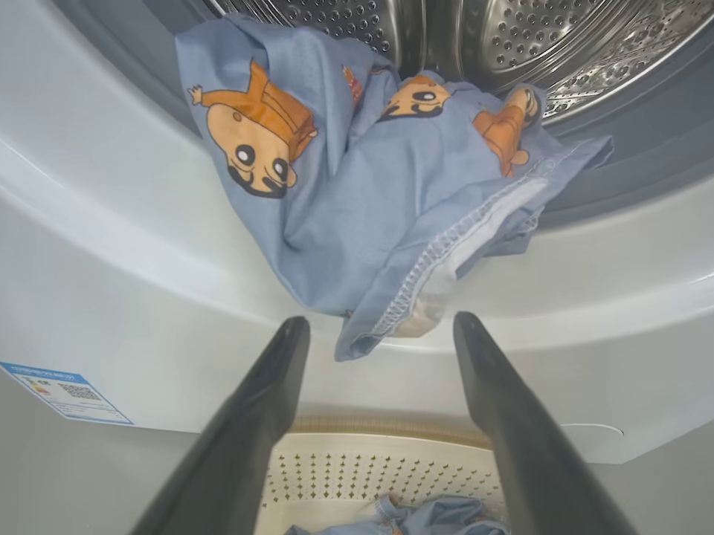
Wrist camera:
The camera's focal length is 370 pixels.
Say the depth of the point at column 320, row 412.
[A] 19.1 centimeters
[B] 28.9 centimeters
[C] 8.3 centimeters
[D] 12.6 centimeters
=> [B]
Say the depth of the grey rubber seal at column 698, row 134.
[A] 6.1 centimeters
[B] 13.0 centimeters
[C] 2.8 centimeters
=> [B]
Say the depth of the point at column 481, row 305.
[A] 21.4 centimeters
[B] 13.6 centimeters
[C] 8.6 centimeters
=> [A]
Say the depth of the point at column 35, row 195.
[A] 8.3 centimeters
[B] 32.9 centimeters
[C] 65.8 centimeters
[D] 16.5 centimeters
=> [D]
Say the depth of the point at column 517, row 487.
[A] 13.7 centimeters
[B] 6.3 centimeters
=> [B]
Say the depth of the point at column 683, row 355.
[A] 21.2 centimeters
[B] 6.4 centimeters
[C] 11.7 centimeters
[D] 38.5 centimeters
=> [A]
